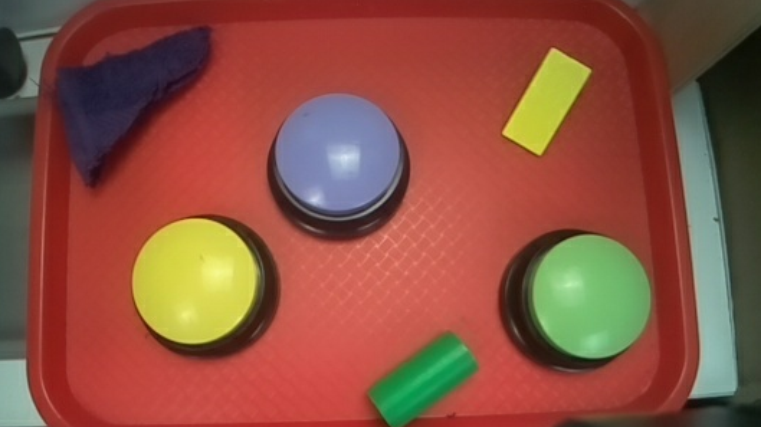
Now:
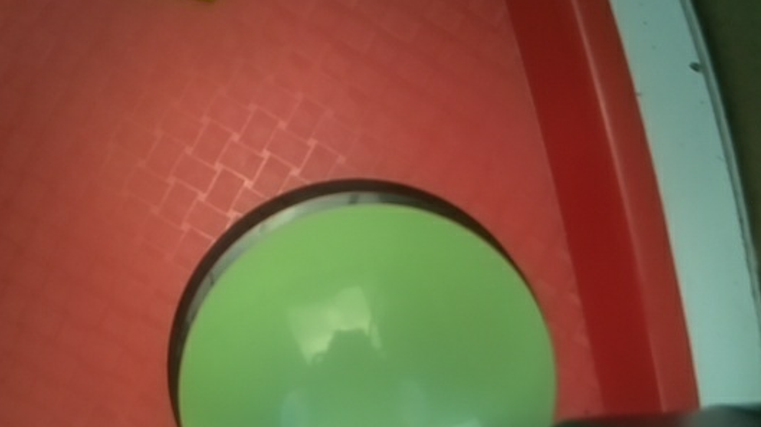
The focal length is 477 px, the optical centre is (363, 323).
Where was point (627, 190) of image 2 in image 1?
[680, 258]
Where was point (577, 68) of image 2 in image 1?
[668, 214]
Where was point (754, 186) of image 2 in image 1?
[735, 273]
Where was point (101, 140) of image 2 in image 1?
[490, 199]
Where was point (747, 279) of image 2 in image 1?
[728, 312]
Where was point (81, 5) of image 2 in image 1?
[492, 149]
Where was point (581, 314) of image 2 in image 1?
[655, 306]
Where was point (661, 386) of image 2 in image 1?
[684, 332]
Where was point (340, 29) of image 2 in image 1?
[583, 181]
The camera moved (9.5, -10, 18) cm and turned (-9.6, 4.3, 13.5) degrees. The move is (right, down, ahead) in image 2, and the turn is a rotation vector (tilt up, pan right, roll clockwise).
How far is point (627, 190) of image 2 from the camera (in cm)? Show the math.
Match in image 1: (680, 258)
Lens distortion: too large to triangulate
Estimated depth ≈ 10.2 cm
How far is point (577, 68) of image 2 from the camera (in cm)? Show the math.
Match in image 1: (668, 214)
Lens distortion: too large to triangulate
Estimated depth ≈ 10.2 cm
